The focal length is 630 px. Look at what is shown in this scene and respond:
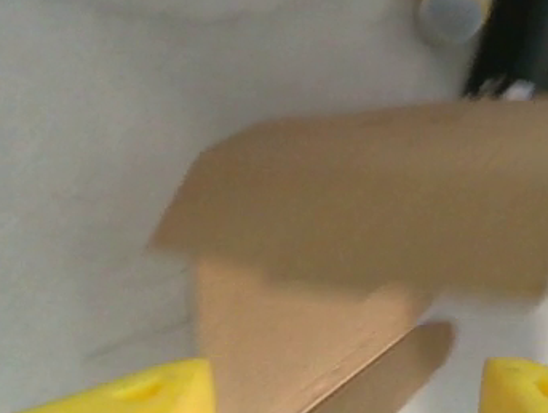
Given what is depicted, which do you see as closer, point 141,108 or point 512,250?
point 512,250

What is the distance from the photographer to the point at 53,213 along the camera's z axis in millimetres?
341

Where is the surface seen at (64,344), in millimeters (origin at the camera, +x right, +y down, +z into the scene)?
(-107, 71, 344)

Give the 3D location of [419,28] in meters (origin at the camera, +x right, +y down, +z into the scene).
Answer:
(0.115, -0.141, 0.479)

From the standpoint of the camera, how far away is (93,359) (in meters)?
0.351

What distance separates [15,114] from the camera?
33.2cm

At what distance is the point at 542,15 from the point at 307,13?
0.193 metres

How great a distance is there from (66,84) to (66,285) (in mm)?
106

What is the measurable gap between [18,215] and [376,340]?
24.8cm

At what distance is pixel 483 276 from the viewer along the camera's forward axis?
17.4 centimetres

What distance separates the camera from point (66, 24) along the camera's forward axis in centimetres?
34.5

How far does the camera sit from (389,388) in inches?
17.69

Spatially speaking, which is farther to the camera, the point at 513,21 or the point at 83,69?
the point at 513,21

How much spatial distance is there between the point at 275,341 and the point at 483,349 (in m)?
0.197

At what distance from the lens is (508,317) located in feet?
1.713

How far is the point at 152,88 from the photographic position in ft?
1.209

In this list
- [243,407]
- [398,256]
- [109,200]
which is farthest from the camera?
[243,407]

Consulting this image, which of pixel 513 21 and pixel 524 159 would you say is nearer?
pixel 524 159

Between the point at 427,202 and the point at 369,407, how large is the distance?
0.280 metres

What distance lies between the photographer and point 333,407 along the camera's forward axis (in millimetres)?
426

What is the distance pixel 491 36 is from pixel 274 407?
0.336m

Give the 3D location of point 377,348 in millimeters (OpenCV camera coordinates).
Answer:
(74, 99, 446)

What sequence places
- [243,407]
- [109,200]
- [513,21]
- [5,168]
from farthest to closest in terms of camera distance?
[513,21], [243,407], [109,200], [5,168]
